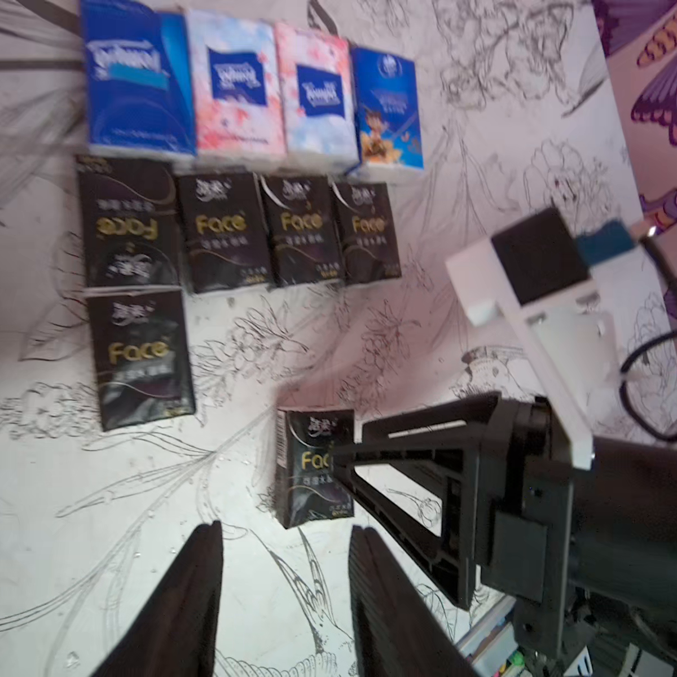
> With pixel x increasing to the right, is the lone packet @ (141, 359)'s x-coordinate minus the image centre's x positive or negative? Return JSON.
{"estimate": "negative"}
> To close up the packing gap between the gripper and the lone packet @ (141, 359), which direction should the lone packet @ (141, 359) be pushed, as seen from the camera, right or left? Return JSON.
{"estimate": "right"}
